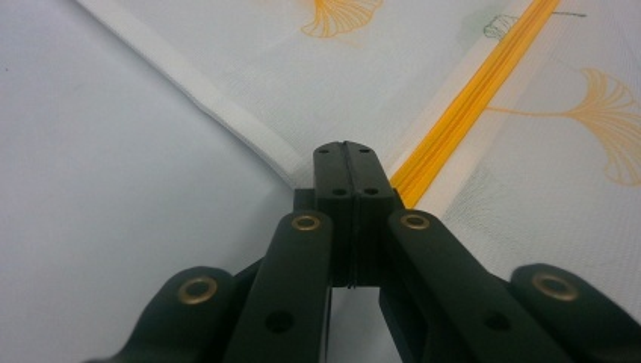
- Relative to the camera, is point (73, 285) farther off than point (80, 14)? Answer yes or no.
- No.
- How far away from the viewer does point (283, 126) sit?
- 12.0 cm.
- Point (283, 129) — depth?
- 12.0 cm.
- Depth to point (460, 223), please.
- 10.4 cm.
